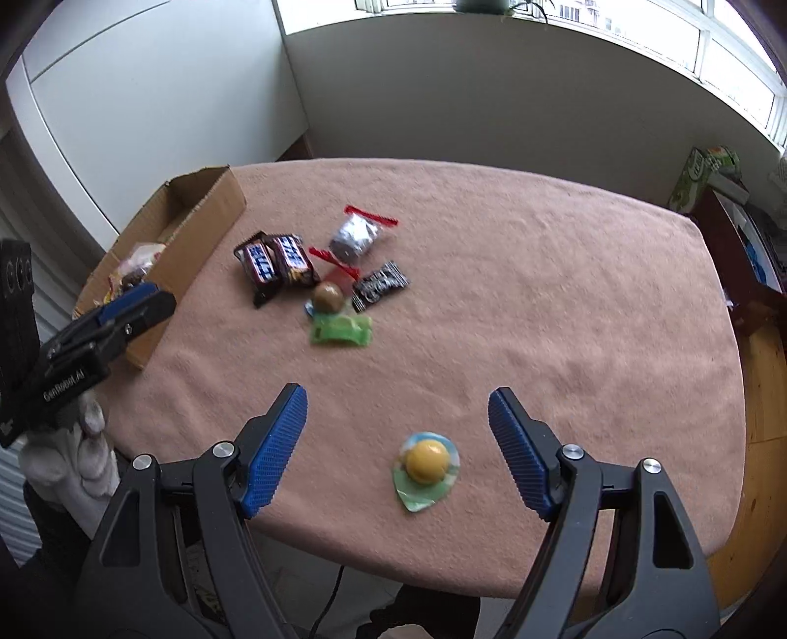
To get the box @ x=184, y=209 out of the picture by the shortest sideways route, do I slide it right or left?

Left.

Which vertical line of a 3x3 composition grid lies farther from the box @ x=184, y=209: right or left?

Right.

